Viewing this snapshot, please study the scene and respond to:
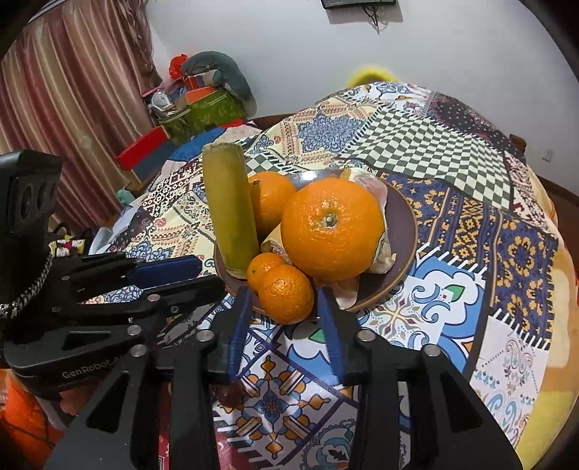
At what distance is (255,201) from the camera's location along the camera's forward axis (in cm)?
19.7

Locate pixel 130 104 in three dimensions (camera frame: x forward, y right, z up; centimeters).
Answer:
(118.5, -118.0, 104.2)

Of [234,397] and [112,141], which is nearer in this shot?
[234,397]

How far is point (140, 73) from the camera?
119.4 cm

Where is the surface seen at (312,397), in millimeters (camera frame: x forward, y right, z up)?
(114, 18, -99)

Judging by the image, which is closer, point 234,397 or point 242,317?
point 242,317

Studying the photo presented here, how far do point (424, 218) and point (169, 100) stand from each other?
6.205 ft

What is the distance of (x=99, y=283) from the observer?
0.375ft

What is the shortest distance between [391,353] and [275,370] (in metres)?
0.096

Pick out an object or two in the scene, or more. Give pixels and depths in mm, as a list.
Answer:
- big orange (331, 227): 113 mm
- brown-purple plate (401, 231): 170 mm
- small mandarin (286, 293): 124 mm
- tall green stalk (228, 209): 167 mm

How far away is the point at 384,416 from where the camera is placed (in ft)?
0.133

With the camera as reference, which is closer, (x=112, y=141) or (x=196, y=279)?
(x=196, y=279)

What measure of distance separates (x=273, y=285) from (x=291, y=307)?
0.017 m

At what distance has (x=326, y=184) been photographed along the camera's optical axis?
12.5 centimetres

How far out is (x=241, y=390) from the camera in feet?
0.416

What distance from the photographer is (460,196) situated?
19.4cm

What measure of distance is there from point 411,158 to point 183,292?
317 millimetres

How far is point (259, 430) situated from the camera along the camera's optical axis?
0.105 m
